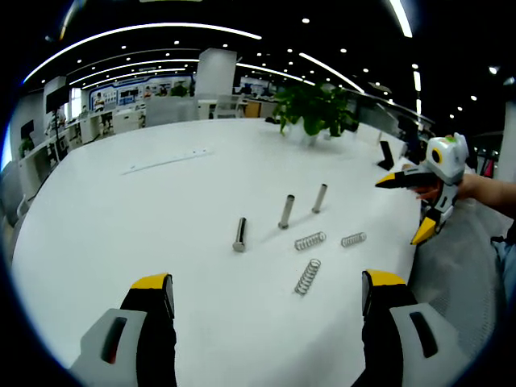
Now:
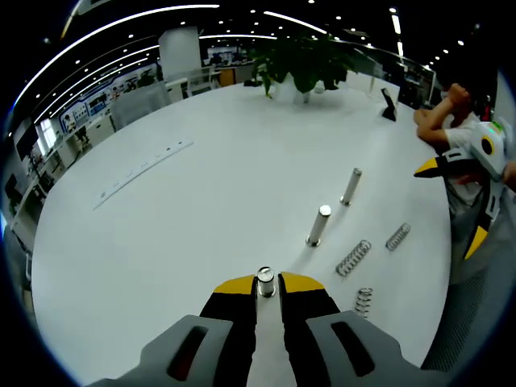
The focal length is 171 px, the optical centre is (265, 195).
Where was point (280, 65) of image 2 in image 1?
[295, 109]
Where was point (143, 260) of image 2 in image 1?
[159, 211]
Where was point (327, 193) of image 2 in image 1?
[304, 204]
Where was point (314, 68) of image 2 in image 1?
[321, 116]
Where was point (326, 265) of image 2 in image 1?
[289, 241]
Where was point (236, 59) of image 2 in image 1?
[265, 94]
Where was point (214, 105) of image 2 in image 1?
[236, 131]
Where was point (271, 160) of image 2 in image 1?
[269, 176]
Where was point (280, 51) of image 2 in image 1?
[297, 97]
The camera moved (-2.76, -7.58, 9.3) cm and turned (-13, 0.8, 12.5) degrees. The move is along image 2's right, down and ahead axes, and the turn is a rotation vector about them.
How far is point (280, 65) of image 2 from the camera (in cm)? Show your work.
In image 1: (295, 109)
Lens distortion: too large to triangulate
Estimated depth ≈ 45.2 cm
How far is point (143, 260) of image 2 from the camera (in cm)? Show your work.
In image 1: (159, 211)
Lens distortion: too large to triangulate
Estimated depth ≈ 16.9 cm
